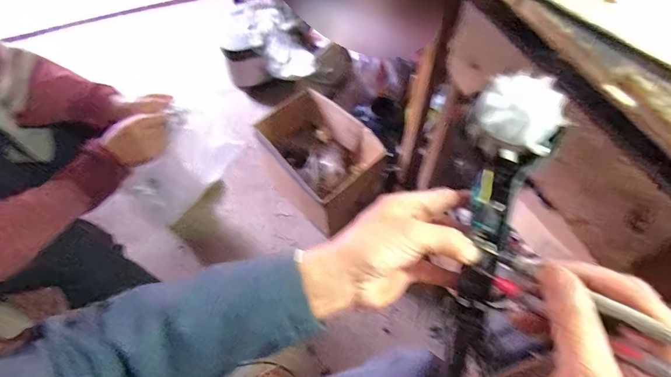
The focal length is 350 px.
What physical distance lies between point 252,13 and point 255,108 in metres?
0.38

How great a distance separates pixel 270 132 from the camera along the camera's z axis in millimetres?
1191

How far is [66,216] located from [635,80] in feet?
2.75

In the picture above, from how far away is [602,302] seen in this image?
205 millimetres

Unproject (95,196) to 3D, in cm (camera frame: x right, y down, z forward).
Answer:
(-45.1, 1.5, 66.8)

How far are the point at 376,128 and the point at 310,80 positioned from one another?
30.6 centimetres

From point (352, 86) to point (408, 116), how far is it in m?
0.46

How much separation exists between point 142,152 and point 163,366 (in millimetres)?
526

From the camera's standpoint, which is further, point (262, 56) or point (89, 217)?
point (262, 56)

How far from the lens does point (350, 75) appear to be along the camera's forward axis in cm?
129.3

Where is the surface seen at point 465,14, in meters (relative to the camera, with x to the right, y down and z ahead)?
(0.199, -0.265, 0.541)

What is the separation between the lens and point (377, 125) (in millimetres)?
1246

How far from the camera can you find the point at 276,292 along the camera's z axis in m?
0.28

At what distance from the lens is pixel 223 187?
1215 mm

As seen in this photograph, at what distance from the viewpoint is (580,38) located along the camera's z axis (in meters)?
0.35

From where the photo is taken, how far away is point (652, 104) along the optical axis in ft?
1.02

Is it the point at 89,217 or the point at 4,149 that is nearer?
the point at 89,217

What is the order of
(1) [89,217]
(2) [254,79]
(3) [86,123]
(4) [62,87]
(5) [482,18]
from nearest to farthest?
(5) [482,18]
(1) [89,217]
(4) [62,87]
(3) [86,123]
(2) [254,79]

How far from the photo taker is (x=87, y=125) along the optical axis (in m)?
0.85

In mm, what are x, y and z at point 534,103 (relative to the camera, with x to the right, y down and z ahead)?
(155, -66, 276)

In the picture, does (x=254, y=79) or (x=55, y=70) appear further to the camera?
(x=254, y=79)

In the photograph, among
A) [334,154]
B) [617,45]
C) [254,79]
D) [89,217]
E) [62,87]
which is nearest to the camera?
[617,45]

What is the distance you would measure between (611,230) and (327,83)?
41.83 inches
